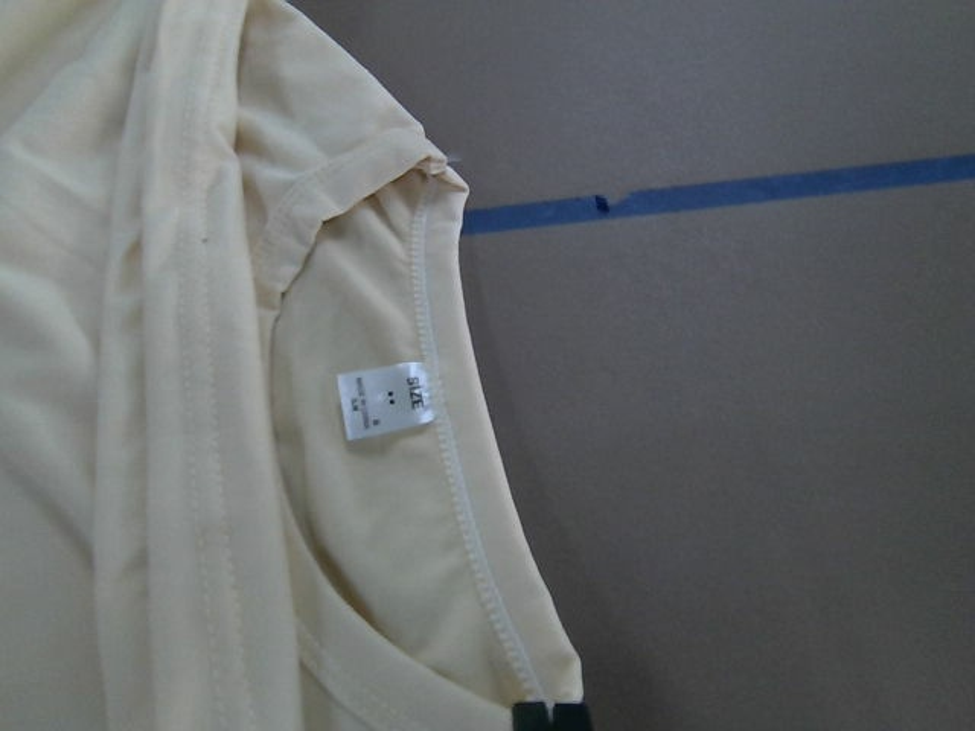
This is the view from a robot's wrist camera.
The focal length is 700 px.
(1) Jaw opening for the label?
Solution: 26 mm
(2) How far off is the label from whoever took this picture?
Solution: 203 mm
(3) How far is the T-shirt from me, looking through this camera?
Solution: 180 mm
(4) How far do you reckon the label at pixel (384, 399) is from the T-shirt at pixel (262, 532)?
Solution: 49 mm
